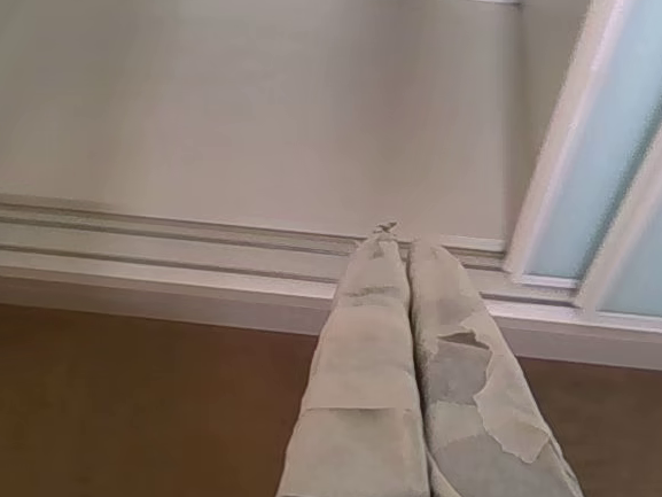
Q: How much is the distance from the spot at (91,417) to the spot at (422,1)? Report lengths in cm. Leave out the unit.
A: 72.8
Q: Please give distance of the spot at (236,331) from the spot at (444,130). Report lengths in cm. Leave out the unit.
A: 36.0
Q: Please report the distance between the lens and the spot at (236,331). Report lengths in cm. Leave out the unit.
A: 85.0
